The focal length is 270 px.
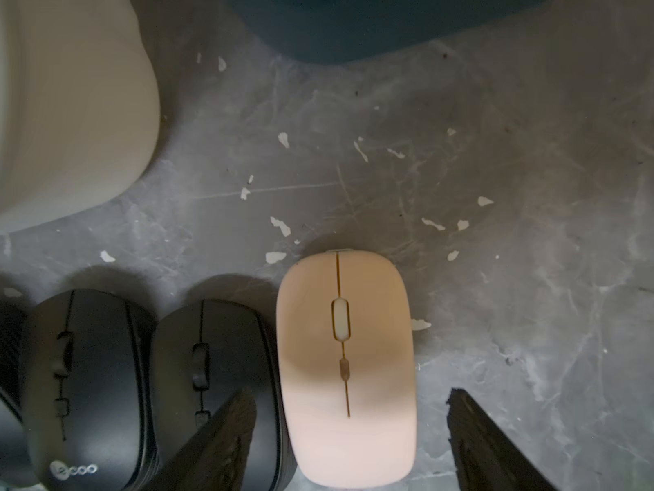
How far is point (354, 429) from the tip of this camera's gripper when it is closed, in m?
0.027

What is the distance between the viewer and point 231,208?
0.128m

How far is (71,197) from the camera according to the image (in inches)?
3.83

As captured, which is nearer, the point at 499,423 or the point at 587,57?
the point at 587,57

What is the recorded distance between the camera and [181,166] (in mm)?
126

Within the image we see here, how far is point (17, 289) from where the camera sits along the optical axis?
145 millimetres

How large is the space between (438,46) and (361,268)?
8.8 centimetres

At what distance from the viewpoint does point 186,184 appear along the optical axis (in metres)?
0.127

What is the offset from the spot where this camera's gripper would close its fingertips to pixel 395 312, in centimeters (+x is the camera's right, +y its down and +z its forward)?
(2.2, -2.6, 1.4)

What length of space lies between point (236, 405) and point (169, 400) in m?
0.050

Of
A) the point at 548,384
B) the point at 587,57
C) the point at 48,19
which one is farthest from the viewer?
the point at 548,384

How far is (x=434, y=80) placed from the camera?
11.1 centimetres

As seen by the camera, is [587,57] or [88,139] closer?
[88,139]

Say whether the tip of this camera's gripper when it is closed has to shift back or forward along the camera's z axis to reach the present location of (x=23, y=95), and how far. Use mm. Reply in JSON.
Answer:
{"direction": "back", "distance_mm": 33}

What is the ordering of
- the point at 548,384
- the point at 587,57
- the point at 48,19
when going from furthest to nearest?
the point at 548,384
the point at 587,57
the point at 48,19

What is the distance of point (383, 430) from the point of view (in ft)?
0.368

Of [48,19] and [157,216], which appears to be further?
[157,216]

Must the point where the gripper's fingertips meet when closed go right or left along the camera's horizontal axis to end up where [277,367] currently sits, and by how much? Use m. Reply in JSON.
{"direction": "left", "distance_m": 0.027}

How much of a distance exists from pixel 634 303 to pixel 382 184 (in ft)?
0.421

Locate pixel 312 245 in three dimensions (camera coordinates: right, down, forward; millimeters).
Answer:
(-6, 0, 128)

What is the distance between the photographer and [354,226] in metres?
0.125

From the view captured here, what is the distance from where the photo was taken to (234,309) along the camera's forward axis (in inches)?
4.71

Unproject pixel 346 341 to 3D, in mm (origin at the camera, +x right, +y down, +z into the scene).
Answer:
(8, 35, 109)

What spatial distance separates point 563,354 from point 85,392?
0.214 m

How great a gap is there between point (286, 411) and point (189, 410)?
1.57 inches

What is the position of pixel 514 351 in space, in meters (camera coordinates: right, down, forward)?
(0.091, 0.048, 0.128)

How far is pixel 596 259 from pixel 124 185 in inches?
8.10
